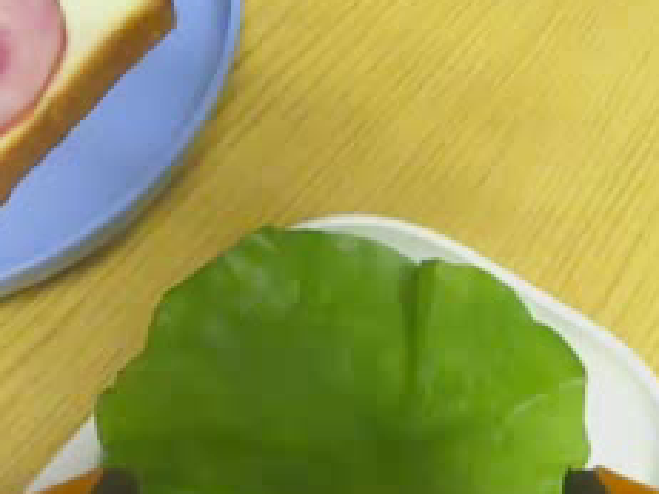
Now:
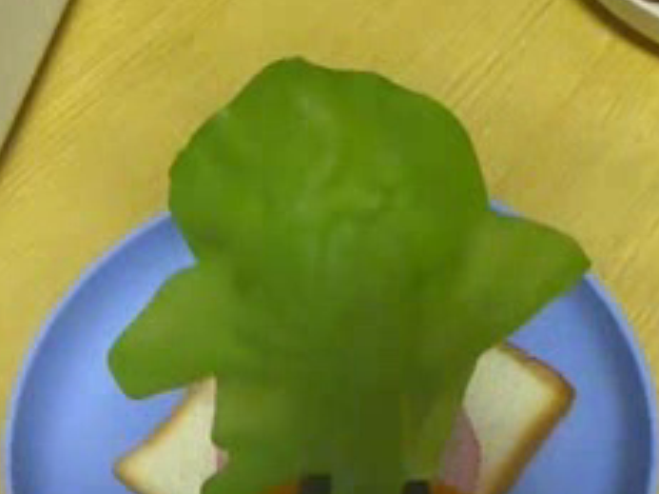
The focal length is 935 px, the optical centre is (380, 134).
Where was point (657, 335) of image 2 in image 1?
out of view
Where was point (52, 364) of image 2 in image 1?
out of view
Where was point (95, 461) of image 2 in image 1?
out of view
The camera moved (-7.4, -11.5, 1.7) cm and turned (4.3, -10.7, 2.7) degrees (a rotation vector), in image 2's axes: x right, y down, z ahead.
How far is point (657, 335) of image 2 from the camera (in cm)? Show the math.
Match in image 1: out of view, so can't triangulate
Depth: about 30.6 cm
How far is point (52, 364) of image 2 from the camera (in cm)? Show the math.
Match in image 1: out of view, so can't triangulate
Depth: about 27.5 cm
